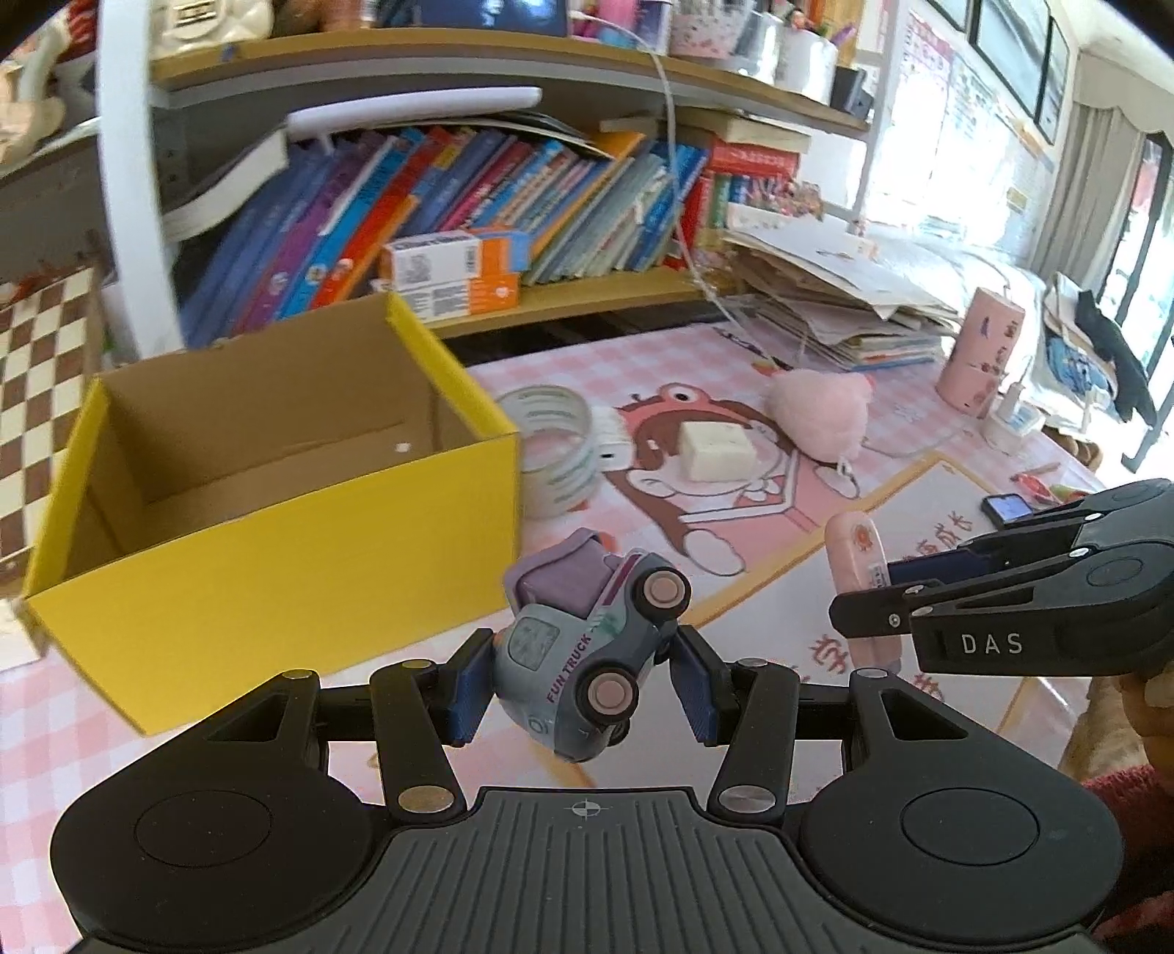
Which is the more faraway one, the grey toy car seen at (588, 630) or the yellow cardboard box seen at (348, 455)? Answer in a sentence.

Between the grey toy car seen at (588, 630) and the yellow cardboard box seen at (348, 455), the one lying at greater depth is the yellow cardboard box.

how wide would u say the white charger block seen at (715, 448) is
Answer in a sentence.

The breadth of the white charger block seen at (715, 448) is about 2.3 inches.

